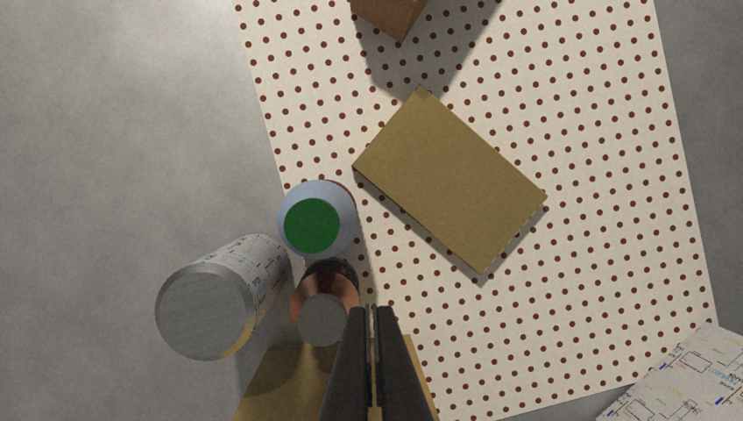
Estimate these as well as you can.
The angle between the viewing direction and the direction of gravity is 5°.
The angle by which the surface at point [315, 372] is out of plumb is 0°.
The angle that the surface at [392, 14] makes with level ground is 90°.
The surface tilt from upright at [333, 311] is 90°.
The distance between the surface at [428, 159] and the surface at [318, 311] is 14.5 cm.
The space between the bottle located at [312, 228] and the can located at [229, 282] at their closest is 2.0 cm.
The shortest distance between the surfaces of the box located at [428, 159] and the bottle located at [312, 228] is 1.5 cm.
